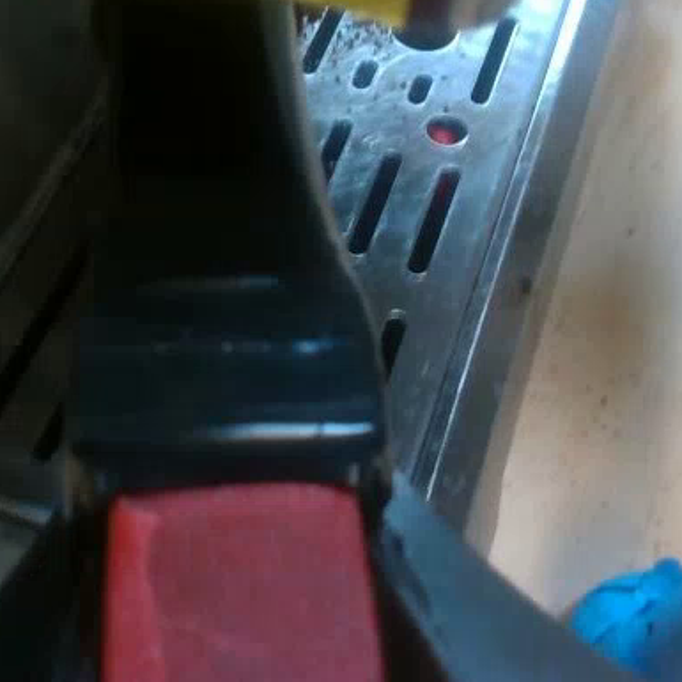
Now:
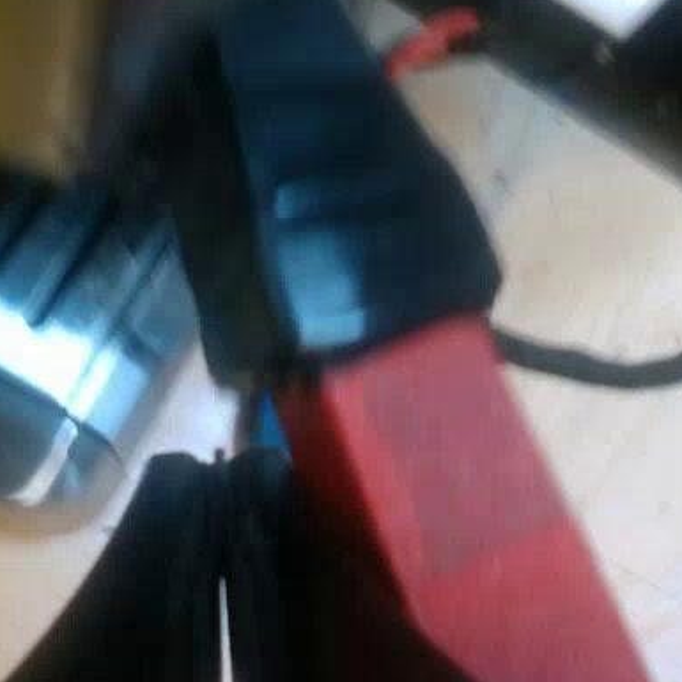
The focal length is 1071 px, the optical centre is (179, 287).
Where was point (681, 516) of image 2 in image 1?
out of view
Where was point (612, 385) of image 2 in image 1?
out of view
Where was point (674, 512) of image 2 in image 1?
out of view
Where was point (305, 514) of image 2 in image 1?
on the gripper
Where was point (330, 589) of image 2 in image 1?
on the gripper
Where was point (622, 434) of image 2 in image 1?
out of view
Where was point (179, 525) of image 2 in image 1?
on the gripper
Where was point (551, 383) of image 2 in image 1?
out of view
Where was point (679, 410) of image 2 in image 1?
out of view
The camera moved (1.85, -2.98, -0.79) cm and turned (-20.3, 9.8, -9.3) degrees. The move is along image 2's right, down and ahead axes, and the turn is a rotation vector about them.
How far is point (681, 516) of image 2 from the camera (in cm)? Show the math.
Match in image 1: out of view, so can't triangulate
Depth by eye ≈ 30.7 cm
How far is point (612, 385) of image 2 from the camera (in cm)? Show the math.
Match in image 1: out of view, so can't triangulate
Depth by eye ≈ 31.2 cm
